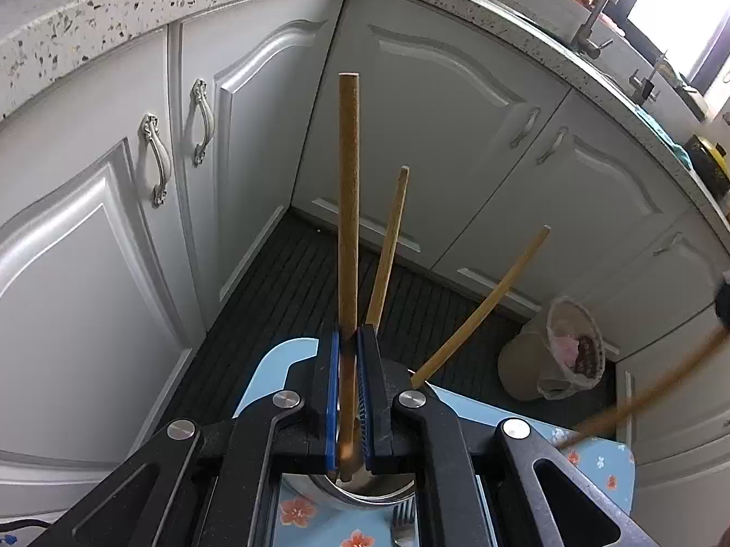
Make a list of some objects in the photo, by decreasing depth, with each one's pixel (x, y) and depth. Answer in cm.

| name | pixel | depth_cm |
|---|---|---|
| pink cloth | [565, 349] | 79.7 |
| trash bin | [531, 365] | 77.4 |

